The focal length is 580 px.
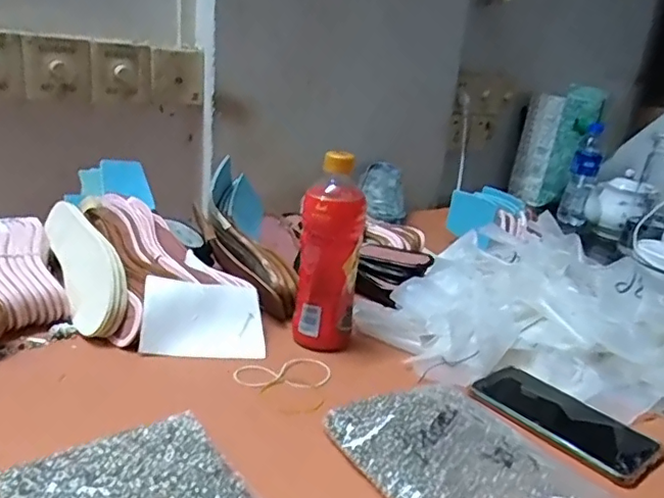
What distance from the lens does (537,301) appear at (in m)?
0.65

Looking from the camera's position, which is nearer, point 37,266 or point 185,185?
point 37,266

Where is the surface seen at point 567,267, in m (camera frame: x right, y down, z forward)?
(0.276, 0.022, 0.677)

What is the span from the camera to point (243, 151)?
0.96 metres

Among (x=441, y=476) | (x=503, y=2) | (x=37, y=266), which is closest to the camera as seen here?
(x=441, y=476)

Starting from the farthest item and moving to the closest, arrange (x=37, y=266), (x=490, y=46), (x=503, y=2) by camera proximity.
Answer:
(x=490, y=46), (x=503, y=2), (x=37, y=266)

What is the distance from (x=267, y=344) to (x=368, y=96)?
760 mm

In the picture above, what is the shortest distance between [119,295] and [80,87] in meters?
0.38

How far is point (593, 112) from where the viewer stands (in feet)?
3.88

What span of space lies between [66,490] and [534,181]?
47.49 inches

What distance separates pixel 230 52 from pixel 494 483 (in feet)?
2.46

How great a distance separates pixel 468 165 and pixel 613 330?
723 millimetres

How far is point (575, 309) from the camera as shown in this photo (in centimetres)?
62.6

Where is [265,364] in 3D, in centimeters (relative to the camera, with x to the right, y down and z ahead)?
(-6.7, 11.6, 57.8)

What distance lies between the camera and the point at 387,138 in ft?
4.16

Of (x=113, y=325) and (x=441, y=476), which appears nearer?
(x=441, y=476)

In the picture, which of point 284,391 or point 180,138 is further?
point 180,138

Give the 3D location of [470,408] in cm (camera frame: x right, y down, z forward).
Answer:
(12.1, 14.0, 50.5)

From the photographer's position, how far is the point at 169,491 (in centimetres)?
38.3

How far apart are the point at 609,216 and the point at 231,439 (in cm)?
94.9

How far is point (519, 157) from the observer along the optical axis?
1.37m

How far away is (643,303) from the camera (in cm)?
63.7

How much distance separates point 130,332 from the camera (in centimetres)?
58.0
